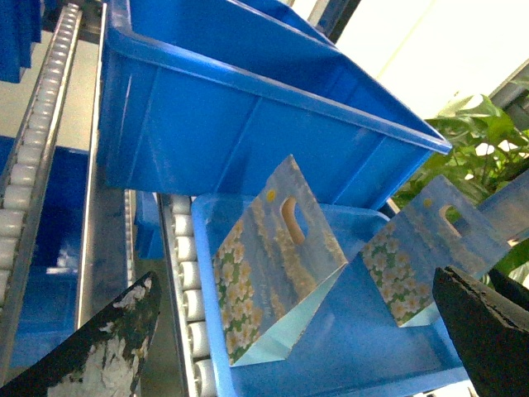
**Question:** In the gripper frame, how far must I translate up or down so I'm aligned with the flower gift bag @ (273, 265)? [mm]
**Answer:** 112 down

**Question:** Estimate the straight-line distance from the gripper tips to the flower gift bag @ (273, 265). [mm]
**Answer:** 177

